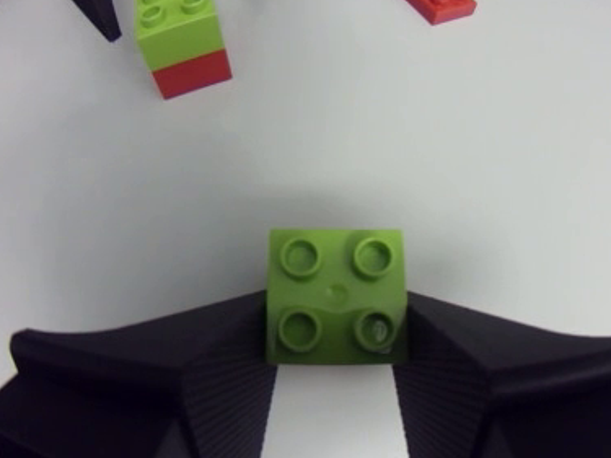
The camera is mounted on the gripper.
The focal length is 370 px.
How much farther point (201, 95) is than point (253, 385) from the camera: 7.1 centimetres.
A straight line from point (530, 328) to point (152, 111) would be 15.5 centimetres long.
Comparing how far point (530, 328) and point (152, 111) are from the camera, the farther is point (152, 111).
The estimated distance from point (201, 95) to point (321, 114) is 5.3 centimetres.
